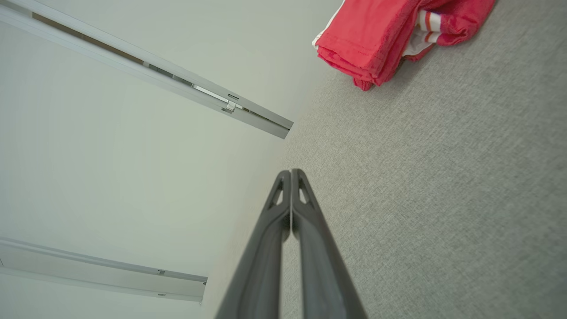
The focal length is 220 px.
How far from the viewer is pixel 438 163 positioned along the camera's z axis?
15.6cm

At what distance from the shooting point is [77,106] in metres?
0.660

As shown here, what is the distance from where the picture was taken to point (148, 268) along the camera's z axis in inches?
44.48

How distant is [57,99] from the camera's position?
640 millimetres

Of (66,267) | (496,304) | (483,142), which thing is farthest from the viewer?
(66,267)

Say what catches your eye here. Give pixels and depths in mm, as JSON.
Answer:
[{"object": "garment", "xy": [390, 30], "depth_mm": 172}]

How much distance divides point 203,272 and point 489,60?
1412 mm

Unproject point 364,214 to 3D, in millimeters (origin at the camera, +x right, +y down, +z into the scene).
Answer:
(73, 50, 195)

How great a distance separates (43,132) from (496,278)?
42.96 inches

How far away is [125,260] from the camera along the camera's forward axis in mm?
1075

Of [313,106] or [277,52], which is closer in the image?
[313,106]

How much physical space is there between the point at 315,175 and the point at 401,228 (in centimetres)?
13.5

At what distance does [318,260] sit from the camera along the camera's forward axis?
61 millimetres

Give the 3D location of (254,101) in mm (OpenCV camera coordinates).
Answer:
(-98, -191, 730)

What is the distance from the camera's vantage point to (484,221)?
123 mm

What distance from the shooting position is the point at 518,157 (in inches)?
4.66

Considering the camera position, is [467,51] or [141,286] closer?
[467,51]

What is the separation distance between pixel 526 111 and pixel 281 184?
0.150 meters
